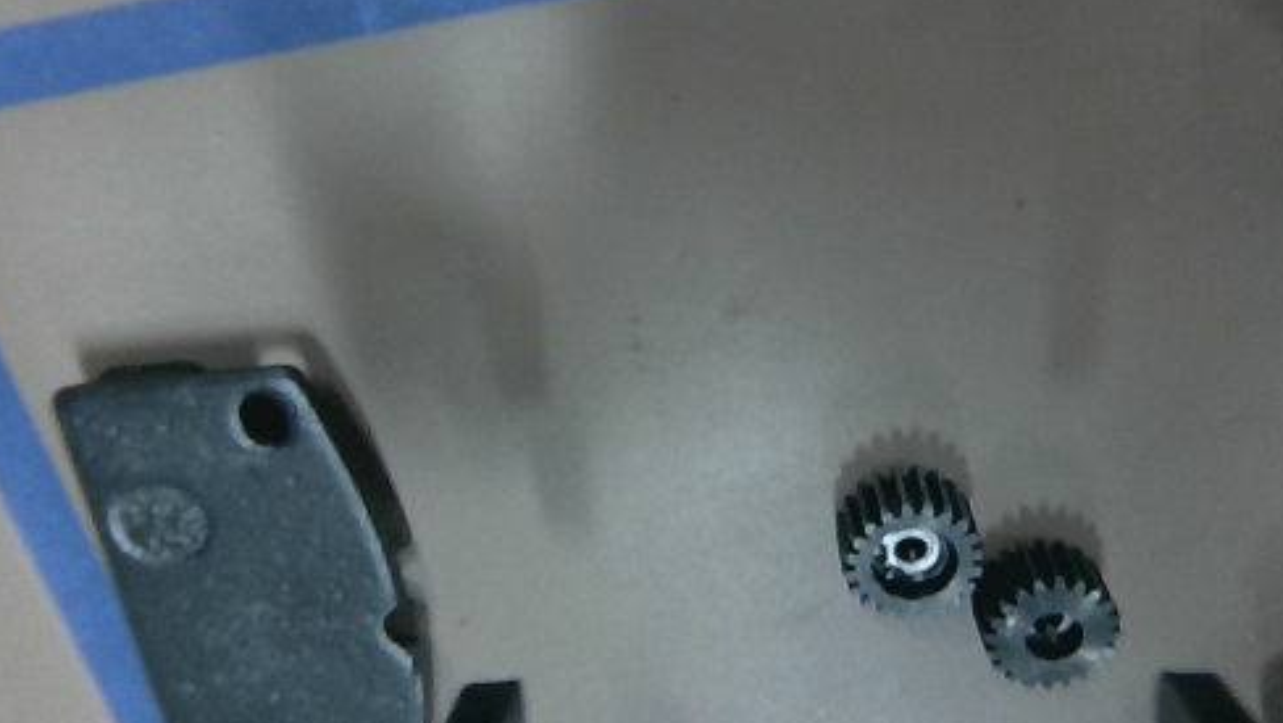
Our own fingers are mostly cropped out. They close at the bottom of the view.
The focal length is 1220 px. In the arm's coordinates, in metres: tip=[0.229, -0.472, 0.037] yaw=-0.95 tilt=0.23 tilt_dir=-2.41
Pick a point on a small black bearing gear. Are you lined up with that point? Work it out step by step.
Small black bearing gear: pixel (910, 553)
Going straight down, the gripper lands at: (813, 565)
Error right in the picture ≈ 0.016 m
Error up in the picture ≈ 0.005 m
Picture right, in the arm's axes = (cos(yaw), sin(yaw)) = (cos(-0.95), sin(-0.95)) = (0.582, -0.813)
Picture up, in the arm's axes = (-sin(yaw), cos(yaw)) = (0.813, 0.582)
Move = error right * picture right + error up * picture up = 0.016 * (0.582, -0.813) + 0.005 * (0.813, 0.582) = (0.013, -0.010) m
New position = tip + move = (0.229, -0.472) + (0.013, -0.010) = (0.242, -0.482) m
Distance to move = sqrt(0.013^2 + (-0.010)^2) = 0.016 m
Lined up (within 0.02 m)? 0.016 < 0.02, so yes
